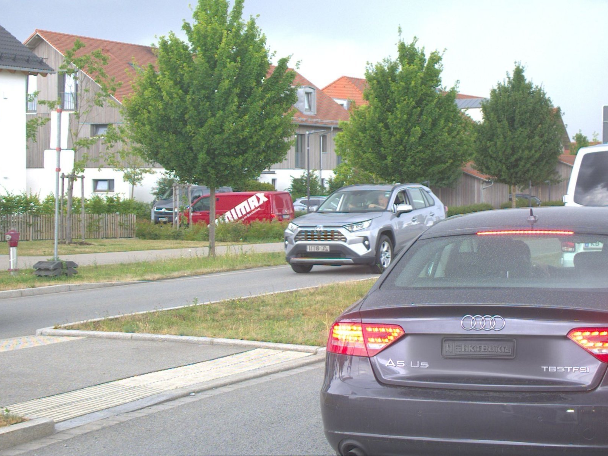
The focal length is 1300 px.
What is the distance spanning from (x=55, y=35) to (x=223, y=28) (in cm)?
3786

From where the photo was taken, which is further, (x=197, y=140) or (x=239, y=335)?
(x=197, y=140)

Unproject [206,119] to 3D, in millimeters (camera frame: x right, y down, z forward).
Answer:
(-2397, -2651, 32144)

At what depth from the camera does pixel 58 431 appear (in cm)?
820

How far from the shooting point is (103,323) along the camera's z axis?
14.2 m

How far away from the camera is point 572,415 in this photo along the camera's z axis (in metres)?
5.35

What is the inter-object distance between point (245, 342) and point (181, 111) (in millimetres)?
20364

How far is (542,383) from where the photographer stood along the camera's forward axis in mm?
5569

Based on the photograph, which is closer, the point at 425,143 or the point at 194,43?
the point at 194,43

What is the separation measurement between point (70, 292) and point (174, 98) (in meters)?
14.3

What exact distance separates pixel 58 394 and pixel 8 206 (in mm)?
32472

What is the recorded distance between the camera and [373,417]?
573 cm

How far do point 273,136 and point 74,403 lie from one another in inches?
914

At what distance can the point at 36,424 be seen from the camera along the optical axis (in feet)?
27.3

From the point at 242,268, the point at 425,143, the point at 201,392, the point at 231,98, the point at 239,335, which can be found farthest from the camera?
the point at 425,143

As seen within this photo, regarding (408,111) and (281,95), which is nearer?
(281,95)

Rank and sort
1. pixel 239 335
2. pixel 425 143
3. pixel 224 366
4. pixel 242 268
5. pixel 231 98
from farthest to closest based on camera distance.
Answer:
1. pixel 425 143
2. pixel 231 98
3. pixel 242 268
4. pixel 239 335
5. pixel 224 366

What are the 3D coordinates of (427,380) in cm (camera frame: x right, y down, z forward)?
(50, 62, 535)

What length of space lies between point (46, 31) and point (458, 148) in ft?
105

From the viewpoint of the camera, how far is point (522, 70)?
54650 mm

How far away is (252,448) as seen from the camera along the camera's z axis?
7.94 m

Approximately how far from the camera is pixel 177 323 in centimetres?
1436

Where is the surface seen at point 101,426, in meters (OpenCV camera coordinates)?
(-1.36, 1.32, 8.72)
